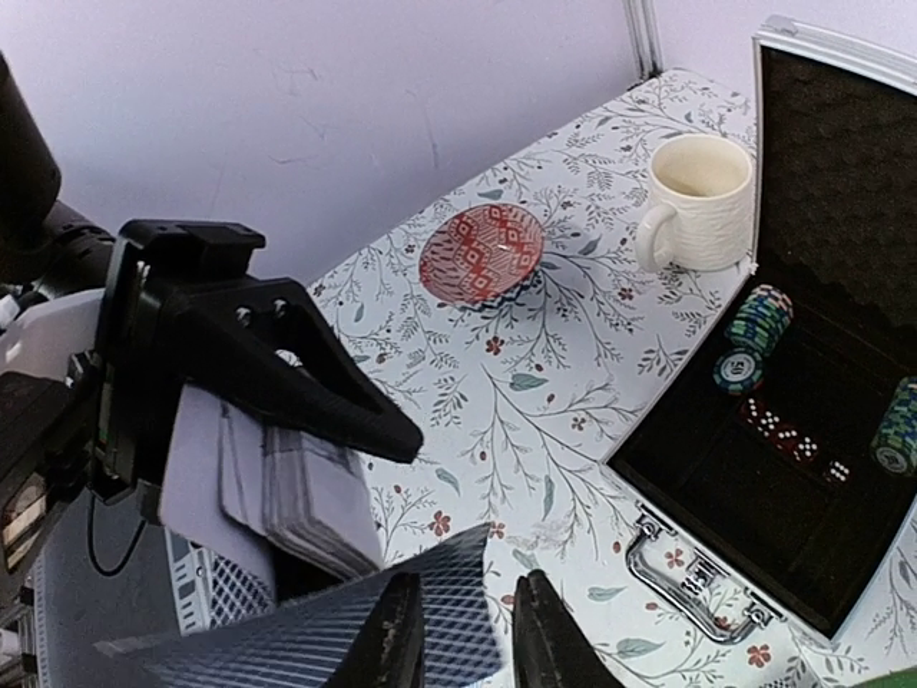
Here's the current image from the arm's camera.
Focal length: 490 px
How far must the end effector move forward until its tips are level with the case at pixel 804,541?
(A) 281 millimeters
(B) 103 millimeters
(C) 170 millimeters
(D) 62 millimeters
(B) 103 millimeters
Would you say the case at pixel 804,541 is left or right of the gripper?
(A) right
(B) left
(A) right
